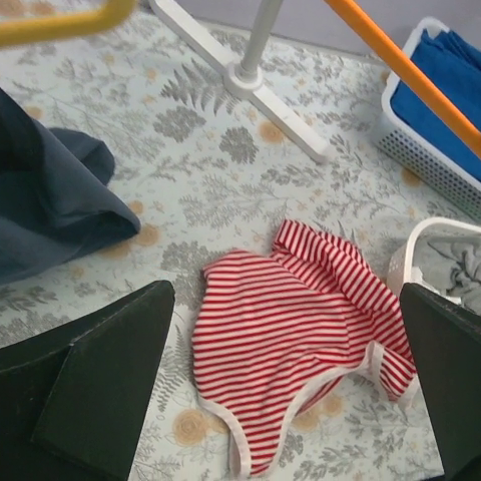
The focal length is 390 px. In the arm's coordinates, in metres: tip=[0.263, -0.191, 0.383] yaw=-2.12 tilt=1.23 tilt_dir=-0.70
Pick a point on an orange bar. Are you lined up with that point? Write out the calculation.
Orange bar: at (438, 101)
Spot straight below the gripper: (163, 348)
Gap right in the picture ≈ 0.108 m
Gap up in the picture ≈ 0.133 m
Picture right, in the arm's axes = (cos(yaw), sin(yaw)) = (cos(-2.12), sin(-2.12)) = (-0.522, -0.853)
Picture up, in the arm's axes = (-sin(yaw), cos(yaw)) = (0.853, -0.522)
Move = gap right · picture right + gap up · picture up = 0.108 · (-0.522, -0.853) + 0.133 · (0.853, -0.522) = (0.057, -0.162) m
Goal = tip + move = (0.263, -0.191) + (0.057, -0.162) = (0.320, -0.353) m
Distance to move = √(0.057² + (-0.162)²) = 0.172 m
Lined up (within 0.02 m)? 0.172 ≥ 0.02, so no
